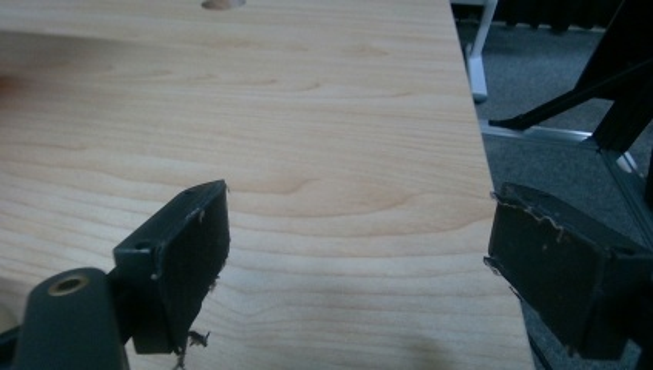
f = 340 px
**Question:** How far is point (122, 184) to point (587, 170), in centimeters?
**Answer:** around 127.7 centimeters

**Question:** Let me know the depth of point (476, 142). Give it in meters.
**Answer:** around 0.195 meters

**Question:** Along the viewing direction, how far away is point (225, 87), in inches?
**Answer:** around 9.5 inches

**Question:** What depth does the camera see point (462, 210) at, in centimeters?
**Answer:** around 15.9 centimeters

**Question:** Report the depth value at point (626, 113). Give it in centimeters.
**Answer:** around 104.5 centimeters

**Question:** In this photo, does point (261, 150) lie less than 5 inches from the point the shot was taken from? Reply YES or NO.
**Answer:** NO

